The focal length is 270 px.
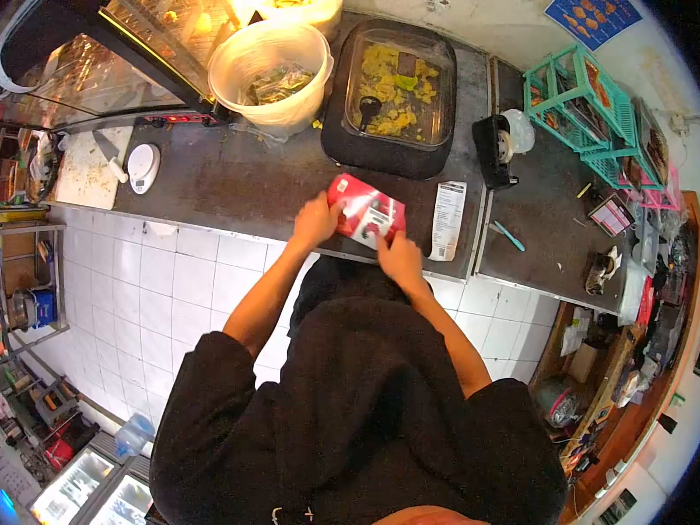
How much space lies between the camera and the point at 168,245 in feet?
4.334

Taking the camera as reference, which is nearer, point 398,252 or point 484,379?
point 484,379

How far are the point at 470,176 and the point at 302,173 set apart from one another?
0.454 meters

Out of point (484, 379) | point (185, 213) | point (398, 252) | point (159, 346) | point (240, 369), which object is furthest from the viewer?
point (159, 346)

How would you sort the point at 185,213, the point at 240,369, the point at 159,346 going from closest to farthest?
the point at 240,369, the point at 185,213, the point at 159,346

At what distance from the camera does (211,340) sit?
0.359m

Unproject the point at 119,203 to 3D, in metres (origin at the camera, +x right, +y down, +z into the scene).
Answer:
(-0.708, -0.191, 0.590)

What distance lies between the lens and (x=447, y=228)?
0.676 meters

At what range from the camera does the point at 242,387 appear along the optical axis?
0.290 meters

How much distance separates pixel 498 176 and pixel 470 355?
517 millimetres

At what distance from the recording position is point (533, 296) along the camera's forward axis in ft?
4.986

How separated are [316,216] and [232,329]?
0.265 meters

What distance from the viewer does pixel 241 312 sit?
0.399m

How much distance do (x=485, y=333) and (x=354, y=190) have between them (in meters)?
1.436

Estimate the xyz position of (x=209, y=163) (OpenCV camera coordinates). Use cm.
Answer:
(-37.5, -27.2, 61.9)

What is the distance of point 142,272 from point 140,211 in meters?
1.009

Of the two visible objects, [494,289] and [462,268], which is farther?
[494,289]

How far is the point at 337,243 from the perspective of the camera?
0.669 metres

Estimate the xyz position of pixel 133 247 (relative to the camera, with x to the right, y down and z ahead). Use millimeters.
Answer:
(-1356, -108, 1283)

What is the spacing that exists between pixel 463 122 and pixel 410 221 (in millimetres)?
338

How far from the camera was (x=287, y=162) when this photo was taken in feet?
2.107

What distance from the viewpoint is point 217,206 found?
0.630 metres
